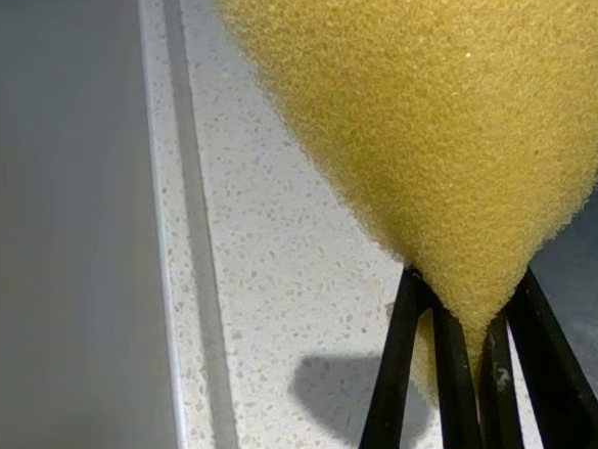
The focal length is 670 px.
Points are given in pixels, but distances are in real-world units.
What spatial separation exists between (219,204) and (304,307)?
0.087 meters

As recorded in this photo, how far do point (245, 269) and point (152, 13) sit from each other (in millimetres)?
169

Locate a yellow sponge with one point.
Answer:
(440, 55)

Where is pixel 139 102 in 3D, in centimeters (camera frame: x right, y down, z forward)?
(-8.3, -6.4, 38.1)

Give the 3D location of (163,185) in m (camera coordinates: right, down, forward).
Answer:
(-0.068, -0.019, 0.365)

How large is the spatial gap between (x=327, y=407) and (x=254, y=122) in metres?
0.191

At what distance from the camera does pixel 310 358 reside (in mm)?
346

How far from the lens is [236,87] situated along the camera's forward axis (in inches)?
17.74

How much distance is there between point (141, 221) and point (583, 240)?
1.398ft

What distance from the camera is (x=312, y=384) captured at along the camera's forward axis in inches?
13.33

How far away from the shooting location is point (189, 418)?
29.8cm

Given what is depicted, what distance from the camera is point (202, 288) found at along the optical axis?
1.133 ft

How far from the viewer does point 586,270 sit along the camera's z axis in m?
0.572

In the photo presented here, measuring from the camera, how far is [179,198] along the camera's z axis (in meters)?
0.361

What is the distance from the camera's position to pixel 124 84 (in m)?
0.366
